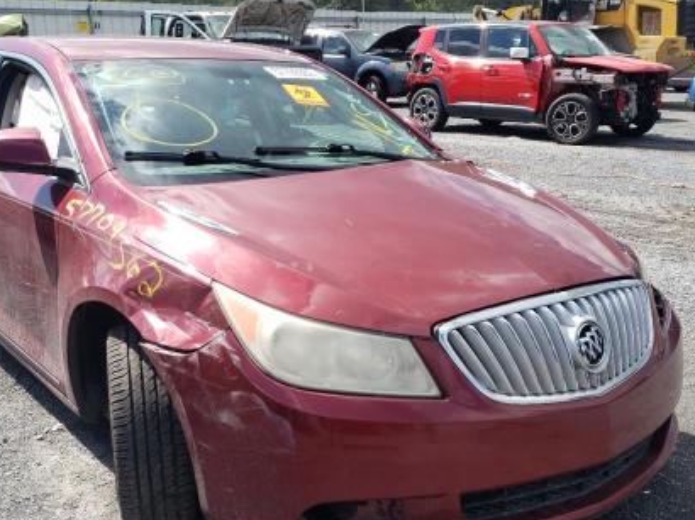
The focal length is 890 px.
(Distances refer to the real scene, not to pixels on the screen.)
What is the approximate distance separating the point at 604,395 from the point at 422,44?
1373 centimetres

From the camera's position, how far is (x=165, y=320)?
267cm

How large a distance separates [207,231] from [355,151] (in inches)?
46.4

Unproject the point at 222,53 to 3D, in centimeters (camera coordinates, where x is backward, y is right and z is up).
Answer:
(-418, -58, 96)

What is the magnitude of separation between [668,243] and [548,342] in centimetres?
515

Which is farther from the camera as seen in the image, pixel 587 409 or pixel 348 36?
pixel 348 36

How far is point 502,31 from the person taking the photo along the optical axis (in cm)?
1437

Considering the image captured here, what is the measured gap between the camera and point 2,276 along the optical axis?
3.76m

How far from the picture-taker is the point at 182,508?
9.38ft

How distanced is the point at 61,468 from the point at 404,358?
1.79m

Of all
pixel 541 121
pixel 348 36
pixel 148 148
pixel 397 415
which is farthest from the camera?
pixel 348 36

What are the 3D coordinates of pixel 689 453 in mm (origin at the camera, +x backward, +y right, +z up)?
(-3693, 1419, -804)

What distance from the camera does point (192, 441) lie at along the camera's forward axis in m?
2.63

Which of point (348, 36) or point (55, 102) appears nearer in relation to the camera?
point (55, 102)

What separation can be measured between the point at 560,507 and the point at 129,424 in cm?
134

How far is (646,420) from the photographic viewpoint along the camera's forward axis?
9.17ft

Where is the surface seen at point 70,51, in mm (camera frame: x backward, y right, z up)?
(-3844, -1195, 897)

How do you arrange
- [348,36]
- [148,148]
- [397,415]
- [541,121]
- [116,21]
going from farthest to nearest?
[116,21]
[348,36]
[541,121]
[148,148]
[397,415]

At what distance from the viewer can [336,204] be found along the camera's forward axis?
10.2 ft

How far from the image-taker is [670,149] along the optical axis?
1315cm

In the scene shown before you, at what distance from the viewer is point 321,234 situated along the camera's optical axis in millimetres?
2825

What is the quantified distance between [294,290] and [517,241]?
85cm

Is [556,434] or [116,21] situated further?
[116,21]
